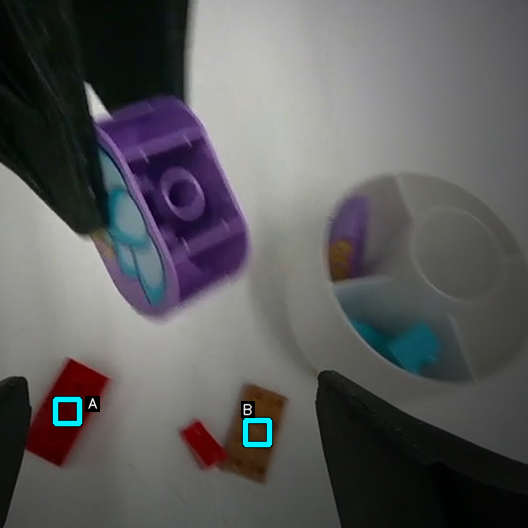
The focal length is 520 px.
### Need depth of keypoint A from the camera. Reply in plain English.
The depth is 33.1 cm.

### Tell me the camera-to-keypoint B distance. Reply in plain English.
It's roughly 36.0 cm from the lens.

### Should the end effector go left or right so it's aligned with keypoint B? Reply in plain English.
Should be right.

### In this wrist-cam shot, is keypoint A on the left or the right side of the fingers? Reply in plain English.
Keypoint A? left.

